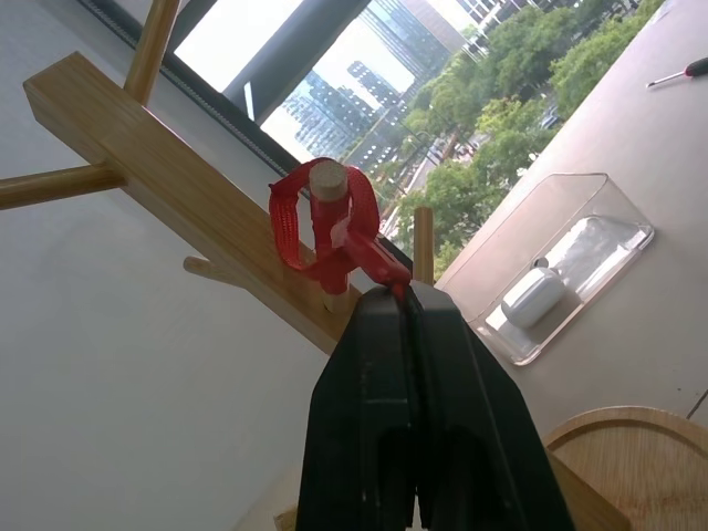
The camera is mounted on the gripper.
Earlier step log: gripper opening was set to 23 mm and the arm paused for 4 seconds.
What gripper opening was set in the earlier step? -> The gripper opening was set to 23 mm.
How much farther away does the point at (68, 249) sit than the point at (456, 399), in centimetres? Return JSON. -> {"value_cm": 51.5}
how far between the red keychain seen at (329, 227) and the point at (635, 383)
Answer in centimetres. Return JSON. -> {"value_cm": 23.8}
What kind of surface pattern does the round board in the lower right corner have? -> Wood grain
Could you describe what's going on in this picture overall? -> A black gripper reaches toward a wooden stand with pegs, where a red strap is looped around one peg. Beside it, a clear plastic container with a white item inside sits on a pale surface, along with a screwdriver-like tool. A window behind shows green trees and tall city buildings.
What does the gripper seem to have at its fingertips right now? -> A red fabric strap or loop
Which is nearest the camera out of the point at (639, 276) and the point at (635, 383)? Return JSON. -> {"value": "point at (635, 383)"}
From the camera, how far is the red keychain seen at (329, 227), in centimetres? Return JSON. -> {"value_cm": 11.1}
